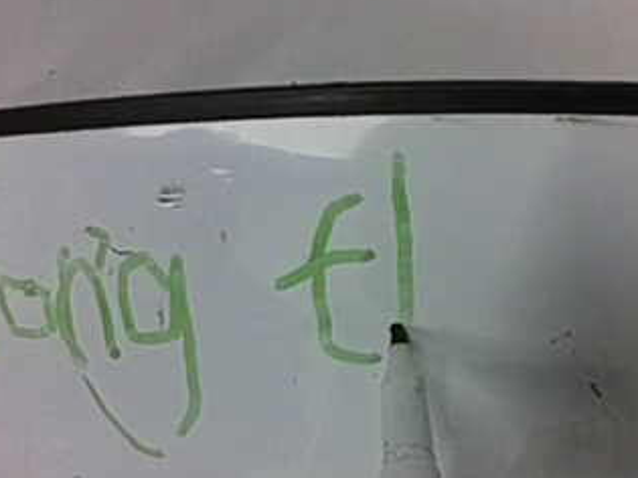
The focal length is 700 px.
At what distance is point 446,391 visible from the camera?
14.5 centimetres

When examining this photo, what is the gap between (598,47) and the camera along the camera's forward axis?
406mm

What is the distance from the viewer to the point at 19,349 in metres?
0.165

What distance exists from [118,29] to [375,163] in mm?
451

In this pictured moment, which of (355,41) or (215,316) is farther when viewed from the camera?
(355,41)

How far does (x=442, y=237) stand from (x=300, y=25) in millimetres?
373

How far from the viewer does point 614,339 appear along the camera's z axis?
134 millimetres

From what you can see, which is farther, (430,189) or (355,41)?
(355,41)

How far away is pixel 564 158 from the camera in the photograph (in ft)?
0.414

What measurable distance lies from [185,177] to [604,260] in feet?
0.281

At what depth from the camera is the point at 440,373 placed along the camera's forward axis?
144mm

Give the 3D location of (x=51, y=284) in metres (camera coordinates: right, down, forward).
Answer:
(-0.063, 0.010, 0.156)

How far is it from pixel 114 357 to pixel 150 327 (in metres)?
0.015

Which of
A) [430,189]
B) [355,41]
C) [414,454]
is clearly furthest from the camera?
[355,41]

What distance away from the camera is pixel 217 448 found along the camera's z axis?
0.539 feet

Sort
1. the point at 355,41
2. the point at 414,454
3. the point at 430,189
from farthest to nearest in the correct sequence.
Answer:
the point at 355,41 → the point at 430,189 → the point at 414,454

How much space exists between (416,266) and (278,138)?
0.037 meters

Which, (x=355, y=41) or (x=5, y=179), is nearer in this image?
(x=5, y=179)

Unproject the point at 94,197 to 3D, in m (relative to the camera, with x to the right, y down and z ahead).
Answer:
(-0.049, -0.009, 0.146)

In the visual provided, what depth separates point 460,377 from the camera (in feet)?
0.470

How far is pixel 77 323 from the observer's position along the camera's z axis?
0.519 feet

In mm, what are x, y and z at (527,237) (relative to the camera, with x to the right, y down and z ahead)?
(40, 0, 132)
